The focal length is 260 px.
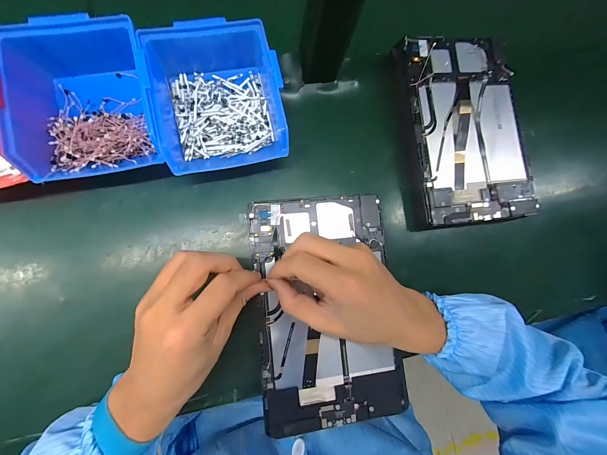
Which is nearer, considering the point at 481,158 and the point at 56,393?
the point at 56,393

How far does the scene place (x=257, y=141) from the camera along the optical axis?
31.0 centimetres

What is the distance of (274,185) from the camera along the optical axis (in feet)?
1.04

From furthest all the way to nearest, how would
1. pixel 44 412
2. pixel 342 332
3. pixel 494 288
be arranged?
pixel 494 288 > pixel 44 412 > pixel 342 332

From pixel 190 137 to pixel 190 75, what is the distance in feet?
0.25

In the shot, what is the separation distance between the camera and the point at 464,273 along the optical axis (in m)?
0.35

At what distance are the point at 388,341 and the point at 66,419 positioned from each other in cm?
27.9

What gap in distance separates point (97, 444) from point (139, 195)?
0.732 feet

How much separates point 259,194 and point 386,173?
0.529 feet

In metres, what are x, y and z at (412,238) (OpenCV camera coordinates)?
(0.139, 0.015, 0.332)

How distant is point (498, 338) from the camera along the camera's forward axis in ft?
0.75

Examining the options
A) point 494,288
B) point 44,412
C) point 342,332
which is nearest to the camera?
point 342,332

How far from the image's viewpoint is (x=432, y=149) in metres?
0.32

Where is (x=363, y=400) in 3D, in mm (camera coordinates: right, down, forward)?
(63, 184, 276)

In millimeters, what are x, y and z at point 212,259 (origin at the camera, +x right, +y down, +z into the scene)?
(-74, 26, 210)

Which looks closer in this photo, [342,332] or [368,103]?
[342,332]

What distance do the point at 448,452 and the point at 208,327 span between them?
4.259 ft

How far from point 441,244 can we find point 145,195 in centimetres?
36.6

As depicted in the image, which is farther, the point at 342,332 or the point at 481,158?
the point at 481,158

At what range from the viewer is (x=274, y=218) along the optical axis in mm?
283

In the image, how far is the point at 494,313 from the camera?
24.0 cm

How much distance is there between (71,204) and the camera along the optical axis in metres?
0.28

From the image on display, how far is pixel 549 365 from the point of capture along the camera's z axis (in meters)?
0.25
